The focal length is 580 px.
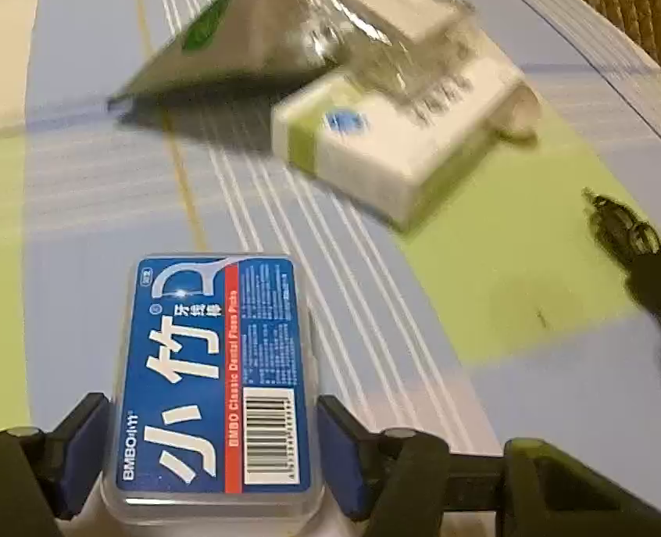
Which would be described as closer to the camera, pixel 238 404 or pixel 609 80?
pixel 238 404

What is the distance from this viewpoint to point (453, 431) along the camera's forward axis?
0.19 meters

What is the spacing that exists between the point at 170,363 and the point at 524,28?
351 millimetres

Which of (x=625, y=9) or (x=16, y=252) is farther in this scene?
(x=625, y=9)

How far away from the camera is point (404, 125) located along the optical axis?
24.4 cm

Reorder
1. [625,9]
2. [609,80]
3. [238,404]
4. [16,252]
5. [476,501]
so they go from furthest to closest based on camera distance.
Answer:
[625,9], [609,80], [16,252], [238,404], [476,501]

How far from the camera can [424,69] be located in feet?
0.83

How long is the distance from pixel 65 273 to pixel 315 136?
115mm

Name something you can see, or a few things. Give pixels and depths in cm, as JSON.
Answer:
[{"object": "blue floss-pick box", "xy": [214, 384], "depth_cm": 15.2}]

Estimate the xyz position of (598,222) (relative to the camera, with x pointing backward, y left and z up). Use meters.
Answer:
(-0.261, -0.130, 0.023)

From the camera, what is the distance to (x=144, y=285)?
171mm

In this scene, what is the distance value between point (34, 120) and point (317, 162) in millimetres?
145

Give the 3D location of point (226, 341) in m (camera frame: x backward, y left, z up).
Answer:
(-0.162, 0.029, -0.020)

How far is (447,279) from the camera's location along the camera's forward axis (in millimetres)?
229

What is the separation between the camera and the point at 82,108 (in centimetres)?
26.9

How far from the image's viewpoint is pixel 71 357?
18.7 centimetres

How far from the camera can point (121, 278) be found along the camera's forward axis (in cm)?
21.0

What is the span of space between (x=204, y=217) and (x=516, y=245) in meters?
0.13
